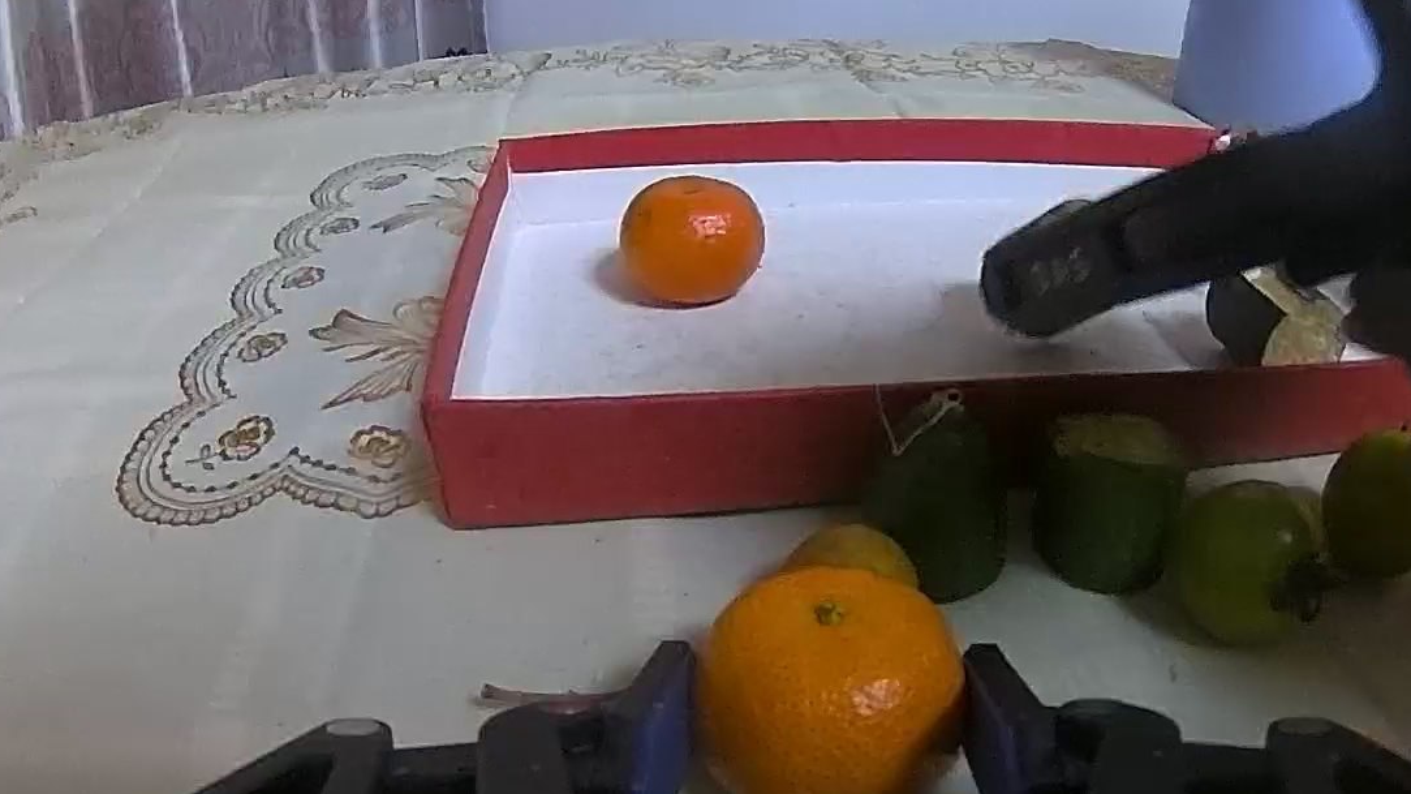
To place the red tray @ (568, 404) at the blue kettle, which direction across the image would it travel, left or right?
right
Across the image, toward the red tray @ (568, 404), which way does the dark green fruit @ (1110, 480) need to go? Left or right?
left
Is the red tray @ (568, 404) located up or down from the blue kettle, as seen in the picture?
down
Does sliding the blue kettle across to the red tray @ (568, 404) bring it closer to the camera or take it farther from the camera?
closer
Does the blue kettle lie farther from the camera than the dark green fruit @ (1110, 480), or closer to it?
farther
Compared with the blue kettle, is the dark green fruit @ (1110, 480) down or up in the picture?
down
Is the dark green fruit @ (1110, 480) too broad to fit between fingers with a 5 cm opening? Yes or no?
No
